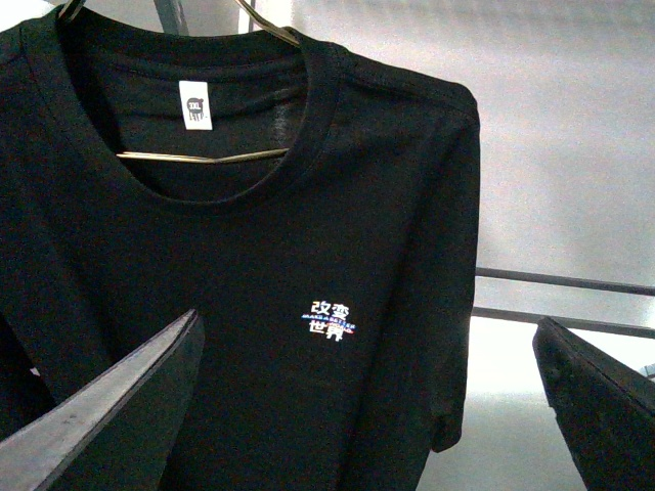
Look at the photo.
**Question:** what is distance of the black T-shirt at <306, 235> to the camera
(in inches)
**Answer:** ~11.9 in

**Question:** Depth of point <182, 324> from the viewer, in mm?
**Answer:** ~91 mm

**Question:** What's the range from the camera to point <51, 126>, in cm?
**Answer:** ~26.2 cm

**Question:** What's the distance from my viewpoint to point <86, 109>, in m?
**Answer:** ~0.268 m

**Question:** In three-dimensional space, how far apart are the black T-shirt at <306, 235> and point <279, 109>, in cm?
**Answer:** ~9.0 cm

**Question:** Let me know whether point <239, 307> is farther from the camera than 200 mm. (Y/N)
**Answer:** Y

